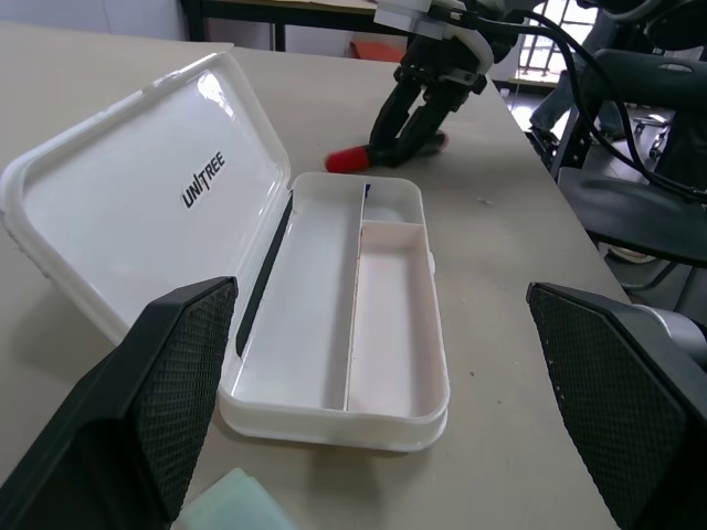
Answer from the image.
- which nearer the point at (672, 246) vs the point at (587, 379): point at (587, 379)
- farther target (the point at (517, 194), the point at (344, 267)): point at (517, 194)
- depth of the point at (281, 451) (centimeters): 14.7
- range to the point at (471, 383) (centimeters): 17.9
- Distance (the point at (465, 216), the point at (471, 383)) (centimeters): 13.9
- distance from camera to the point at (465, 216) (centimeters): 28.9
